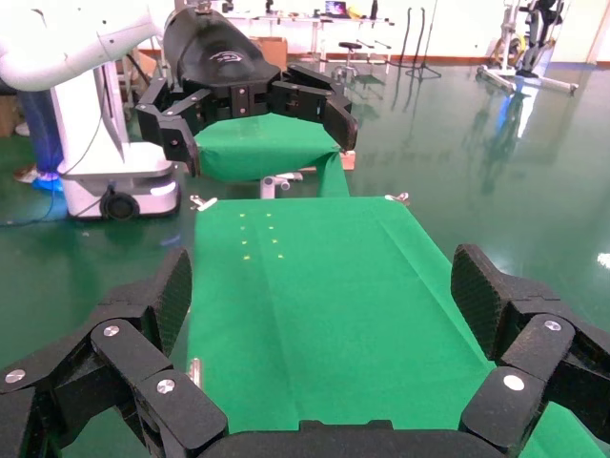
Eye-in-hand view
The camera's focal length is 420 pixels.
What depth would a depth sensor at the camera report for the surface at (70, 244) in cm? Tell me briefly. The depth is 177 centimeters.
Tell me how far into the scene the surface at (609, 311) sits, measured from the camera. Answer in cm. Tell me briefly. Somewhere near 157 centimeters.
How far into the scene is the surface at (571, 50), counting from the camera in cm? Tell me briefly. It's 516 centimeters away.
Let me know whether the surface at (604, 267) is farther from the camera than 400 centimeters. Nope
